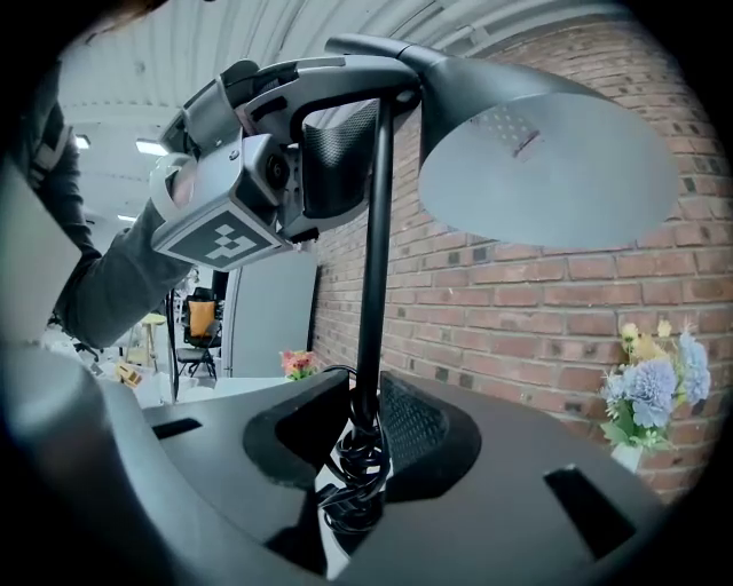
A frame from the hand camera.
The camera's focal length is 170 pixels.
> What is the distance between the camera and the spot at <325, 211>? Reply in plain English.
About 4.2 inches from the camera.
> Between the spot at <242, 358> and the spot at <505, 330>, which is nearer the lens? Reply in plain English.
The spot at <505, 330>, by the look of it.
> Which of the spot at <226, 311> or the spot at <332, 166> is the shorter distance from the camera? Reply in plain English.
The spot at <332, 166> is the nearer one.
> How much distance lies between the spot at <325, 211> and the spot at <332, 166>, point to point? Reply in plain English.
They're about 1.2 inches apart.
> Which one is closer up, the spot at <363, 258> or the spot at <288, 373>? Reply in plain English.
The spot at <288, 373> is closer.
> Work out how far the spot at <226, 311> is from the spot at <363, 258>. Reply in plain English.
About 34.4 inches apart.
